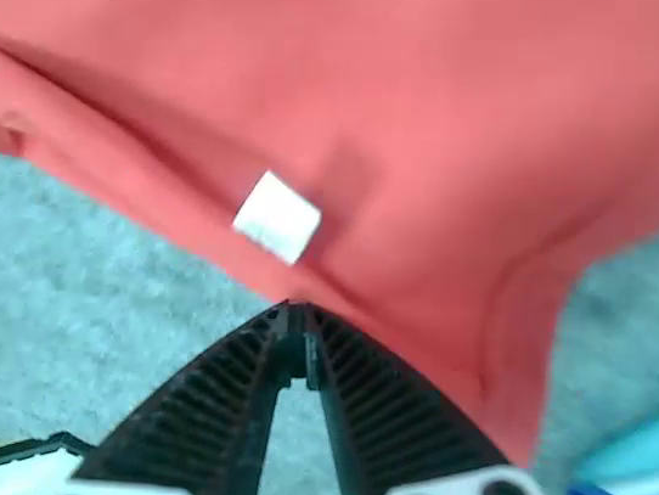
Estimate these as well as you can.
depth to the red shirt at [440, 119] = 122 mm
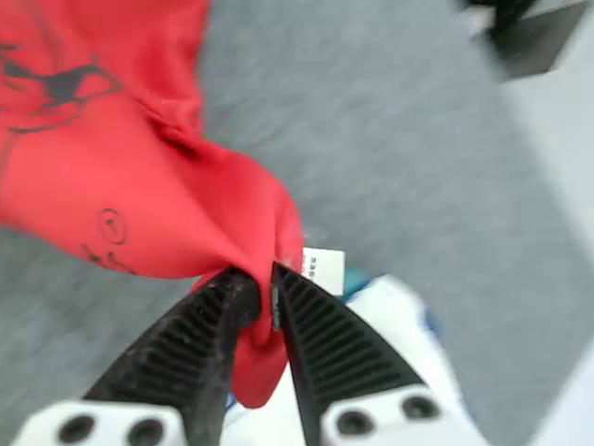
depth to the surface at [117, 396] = 81 mm
